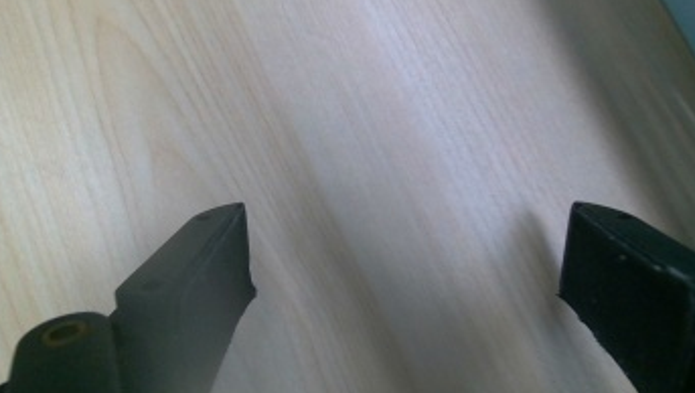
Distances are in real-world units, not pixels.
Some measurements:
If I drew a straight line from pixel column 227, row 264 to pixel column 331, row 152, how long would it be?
Approximately 4.9cm

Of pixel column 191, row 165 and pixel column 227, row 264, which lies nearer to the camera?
Pixel column 227, row 264

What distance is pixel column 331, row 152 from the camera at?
Approximately 12.4cm

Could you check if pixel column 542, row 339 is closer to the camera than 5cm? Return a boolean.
False

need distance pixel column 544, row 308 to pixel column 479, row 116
Approximately 5.4cm

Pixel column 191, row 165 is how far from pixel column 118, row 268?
Approximately 3.6cm

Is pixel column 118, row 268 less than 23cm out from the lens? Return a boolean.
True

